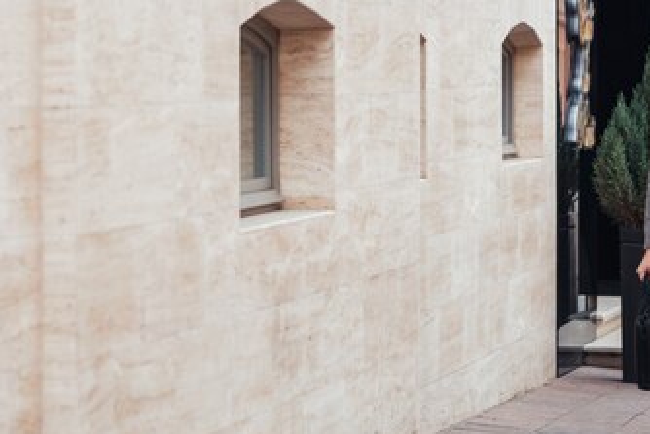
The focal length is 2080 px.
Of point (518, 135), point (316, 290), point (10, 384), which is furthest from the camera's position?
point (518, 135)

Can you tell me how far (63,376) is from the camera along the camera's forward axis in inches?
255

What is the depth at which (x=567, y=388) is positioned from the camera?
1308 centimetres

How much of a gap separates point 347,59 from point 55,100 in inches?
98.6

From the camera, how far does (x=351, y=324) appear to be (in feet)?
28.8

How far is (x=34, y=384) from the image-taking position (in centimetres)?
646

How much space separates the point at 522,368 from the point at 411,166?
3.69 m

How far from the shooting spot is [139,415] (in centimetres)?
692

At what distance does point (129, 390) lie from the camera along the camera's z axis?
6.85 m

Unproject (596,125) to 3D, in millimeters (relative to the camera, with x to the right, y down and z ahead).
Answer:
(2006, -676, 15296)

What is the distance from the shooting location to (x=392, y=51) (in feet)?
30.1

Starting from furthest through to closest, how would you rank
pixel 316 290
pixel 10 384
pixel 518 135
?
pixel 518 135 > pixel 316 290 > pixel 10 384

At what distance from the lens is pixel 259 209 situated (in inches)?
337

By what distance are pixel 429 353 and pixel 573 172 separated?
127 inches

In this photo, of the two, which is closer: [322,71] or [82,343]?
[82,343]

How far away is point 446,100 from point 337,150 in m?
2.81

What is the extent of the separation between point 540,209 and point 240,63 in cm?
525

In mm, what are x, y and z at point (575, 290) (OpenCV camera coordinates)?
(1695, 502, 14055)

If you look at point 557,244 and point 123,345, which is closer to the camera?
point 123,345

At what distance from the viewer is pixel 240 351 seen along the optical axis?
771 centimetres

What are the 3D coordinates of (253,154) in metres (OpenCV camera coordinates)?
(-0.30, -0.26, 8.66)

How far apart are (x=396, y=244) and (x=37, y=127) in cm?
311

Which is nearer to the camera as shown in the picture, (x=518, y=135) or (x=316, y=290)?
(x=316, y=290)
